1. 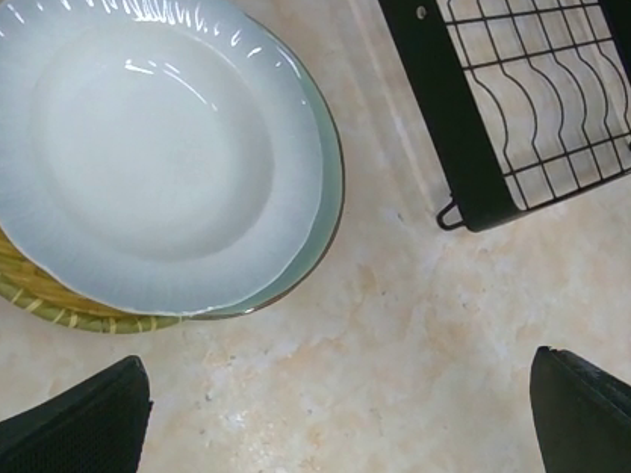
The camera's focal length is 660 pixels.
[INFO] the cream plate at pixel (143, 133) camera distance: 36.3cm.
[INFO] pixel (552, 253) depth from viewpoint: 55.0cm.
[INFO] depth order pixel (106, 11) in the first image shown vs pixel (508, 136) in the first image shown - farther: Pixel (508, 136) in the first image shown.
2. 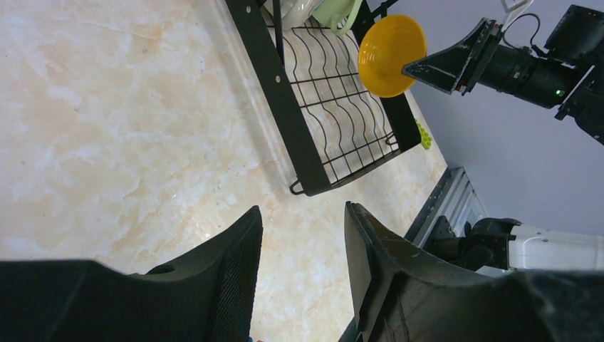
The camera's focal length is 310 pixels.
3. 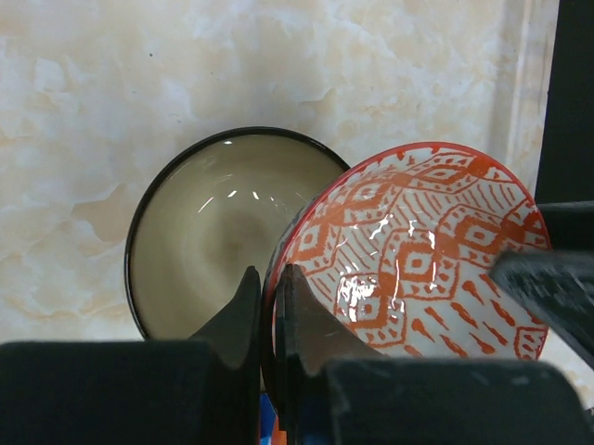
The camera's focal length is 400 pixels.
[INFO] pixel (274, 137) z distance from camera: 18.9cm.
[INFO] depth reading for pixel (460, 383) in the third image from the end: 46.7cm.
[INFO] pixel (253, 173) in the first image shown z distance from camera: 37.7cm.
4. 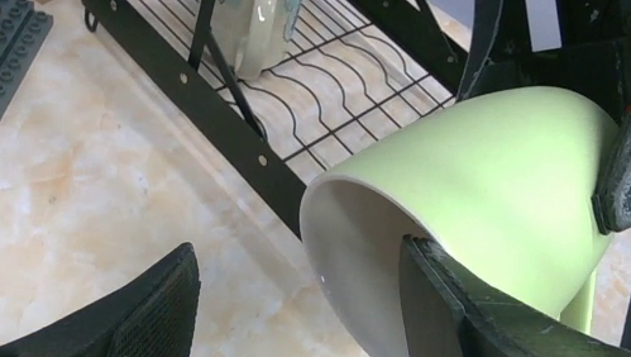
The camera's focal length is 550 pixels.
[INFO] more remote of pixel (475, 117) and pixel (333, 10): Pixel (333, 10).
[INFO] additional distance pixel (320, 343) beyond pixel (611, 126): 21.5cm.
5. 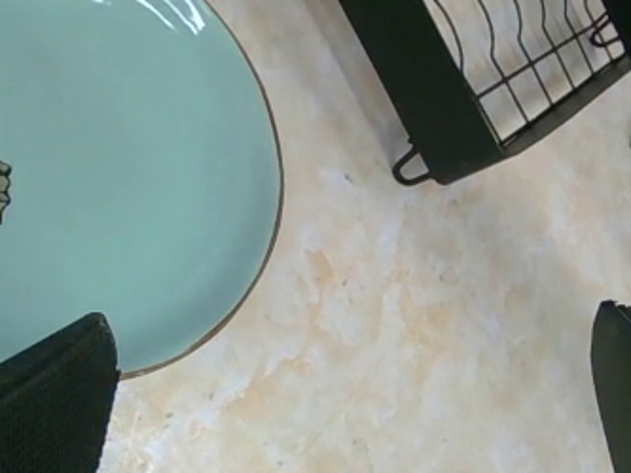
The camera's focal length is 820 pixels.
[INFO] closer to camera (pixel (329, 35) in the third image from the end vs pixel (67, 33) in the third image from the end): Pixel (67, 33) in the third image from the end.
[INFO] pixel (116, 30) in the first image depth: 34.8cm.
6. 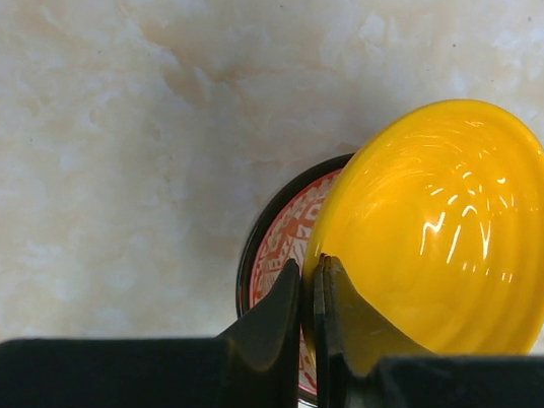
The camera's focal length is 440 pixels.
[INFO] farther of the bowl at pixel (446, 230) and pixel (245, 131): Pixel (245, 131).
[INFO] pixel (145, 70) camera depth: 23.7cm.
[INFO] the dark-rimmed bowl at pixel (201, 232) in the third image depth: 24.1cm.
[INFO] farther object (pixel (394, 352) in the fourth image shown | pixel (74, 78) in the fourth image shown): Pixel (74, 78) in the fourth image shown.
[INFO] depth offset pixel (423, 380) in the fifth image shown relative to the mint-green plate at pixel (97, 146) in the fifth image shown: 8.9cm.
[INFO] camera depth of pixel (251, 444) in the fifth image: 37.9cm.
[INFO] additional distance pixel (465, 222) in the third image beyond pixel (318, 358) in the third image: 9.2cm.
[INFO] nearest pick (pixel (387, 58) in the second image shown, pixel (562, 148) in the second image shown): Pixel (387, 58) in the second image shown.
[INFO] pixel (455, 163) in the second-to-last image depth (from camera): 44.1cm.
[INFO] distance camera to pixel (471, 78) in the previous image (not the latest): 52.1cm.
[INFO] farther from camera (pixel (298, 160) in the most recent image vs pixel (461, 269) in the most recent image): Pixel (298, 160) in the most recent image.
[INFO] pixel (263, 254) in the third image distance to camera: 25.4cm.
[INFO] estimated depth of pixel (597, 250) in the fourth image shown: 16.7cm.
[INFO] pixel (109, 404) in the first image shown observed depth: 12.2cm.
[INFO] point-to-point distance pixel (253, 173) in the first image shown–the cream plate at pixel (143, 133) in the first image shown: 6.3cm.
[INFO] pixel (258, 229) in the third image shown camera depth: 25.3cm.
